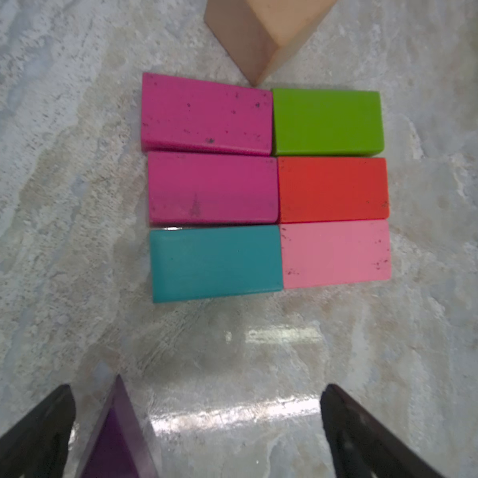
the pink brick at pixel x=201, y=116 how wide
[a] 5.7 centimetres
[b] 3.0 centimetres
[b]

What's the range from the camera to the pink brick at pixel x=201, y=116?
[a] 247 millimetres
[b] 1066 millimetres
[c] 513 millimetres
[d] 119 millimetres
[d]

